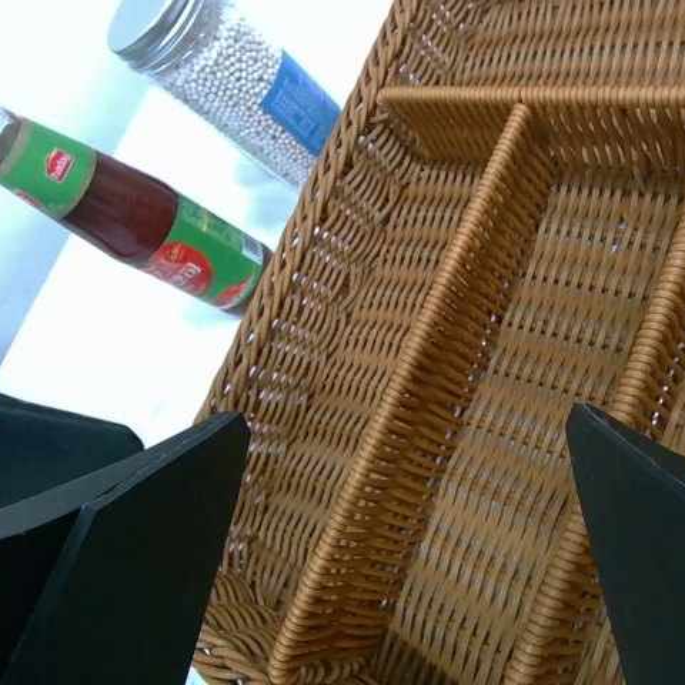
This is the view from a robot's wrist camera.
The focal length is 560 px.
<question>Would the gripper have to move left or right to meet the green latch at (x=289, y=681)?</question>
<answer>can't see any green latch</answer>
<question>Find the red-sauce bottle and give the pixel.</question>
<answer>(x=124, y=214)</answer>
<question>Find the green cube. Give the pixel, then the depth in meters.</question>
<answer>no green cube in this image</answer>
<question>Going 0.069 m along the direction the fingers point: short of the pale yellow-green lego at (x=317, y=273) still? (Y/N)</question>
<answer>pale yellow-green lego not found</answer>
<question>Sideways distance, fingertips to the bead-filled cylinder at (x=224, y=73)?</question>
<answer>left: 0.092 m</answer>
